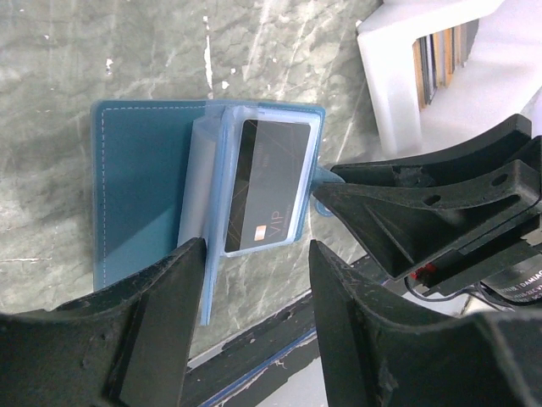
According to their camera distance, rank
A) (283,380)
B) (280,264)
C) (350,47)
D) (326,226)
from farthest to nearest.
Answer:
1. (283,380)
2. (326,226)
3. (280,264)
4. (350,47)

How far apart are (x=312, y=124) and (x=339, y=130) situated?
4.7cm

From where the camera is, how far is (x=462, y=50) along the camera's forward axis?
282mm

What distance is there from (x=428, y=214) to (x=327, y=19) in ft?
0.44

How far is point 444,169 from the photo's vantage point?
20.2cm

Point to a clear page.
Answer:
(203, 186)

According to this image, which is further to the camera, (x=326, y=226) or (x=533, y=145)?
(x=326, y=226)

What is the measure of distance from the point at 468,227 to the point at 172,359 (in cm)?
15.4

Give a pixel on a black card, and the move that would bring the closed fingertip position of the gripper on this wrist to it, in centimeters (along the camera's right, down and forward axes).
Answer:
(269, 197), offset (-0.2, -2.4, 6.7)

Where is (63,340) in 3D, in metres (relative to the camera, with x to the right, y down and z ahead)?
(-0.030, 0.019, 0.047)

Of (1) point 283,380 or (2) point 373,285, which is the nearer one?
(2) point 373,285

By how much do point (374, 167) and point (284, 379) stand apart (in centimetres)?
25.1

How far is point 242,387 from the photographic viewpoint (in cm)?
30.4

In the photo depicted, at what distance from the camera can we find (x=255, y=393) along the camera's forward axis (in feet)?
1.06

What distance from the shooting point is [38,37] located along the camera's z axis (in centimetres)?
12.4

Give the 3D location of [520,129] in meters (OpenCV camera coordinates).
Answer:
(0.132, -0.040, 0.172)

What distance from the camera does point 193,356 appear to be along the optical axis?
0.25m

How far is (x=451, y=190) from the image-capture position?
0.571 ft

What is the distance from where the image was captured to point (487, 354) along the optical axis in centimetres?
3.1
